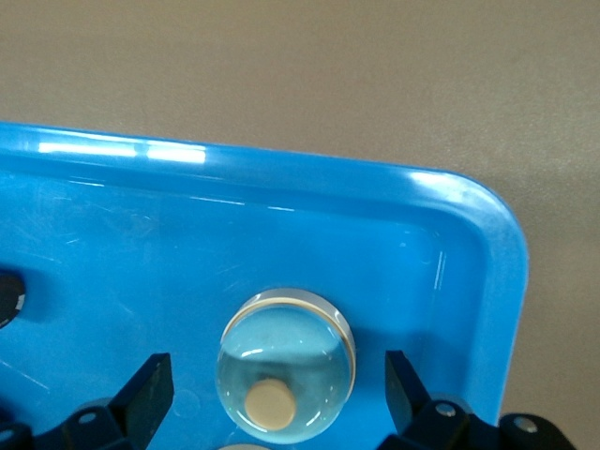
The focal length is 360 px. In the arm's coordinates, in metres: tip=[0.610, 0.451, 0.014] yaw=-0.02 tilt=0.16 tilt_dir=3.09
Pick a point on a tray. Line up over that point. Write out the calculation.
Tray: at (141, 239)
Going straight down, the gripper lands at: (278, 358)
Gap right in the picture ~ -0.070 m
Gap up in the picture ~ 0.053 m
Picture right, in the arm's axes = (cos(yaw), sin(yaw)) = (cos(-0.02), sin(-0.02)) = (1.000, -0.020)
Picture up, in the arm's axes = (-sin(yaw), cos(yaw)) = (0.020, 1.000)
Move = gap right * picture right + gap up * picture up = -0.070 * (1.000, -0.020) + 0.053 * (0.020, 1.000) = (-0.069, 0.054) m
Target = tip + move = (0.610, 0.451) + (-0.069, 0.054) = (0.541, 0.505) m
Distance to move = sqrt((-0.069)**2 + 0.054**2) = 0.088 m
Lined up to begin with (within 0.02 m)? 0.088 >= 0.02, so no
